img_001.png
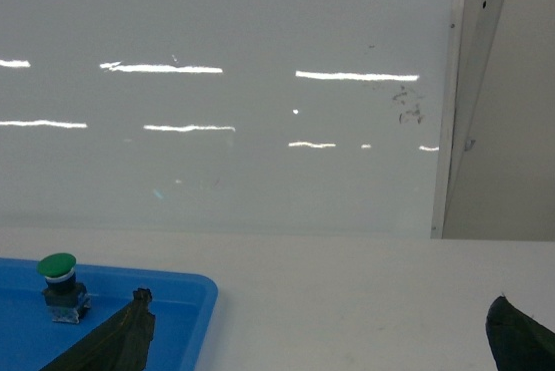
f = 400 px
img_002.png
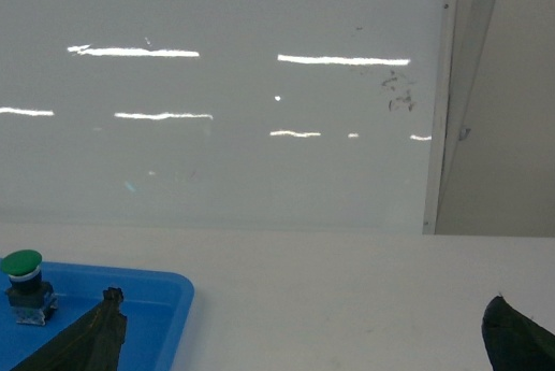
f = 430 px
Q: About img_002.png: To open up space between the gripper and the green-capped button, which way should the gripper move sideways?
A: right
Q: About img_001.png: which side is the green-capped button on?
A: left
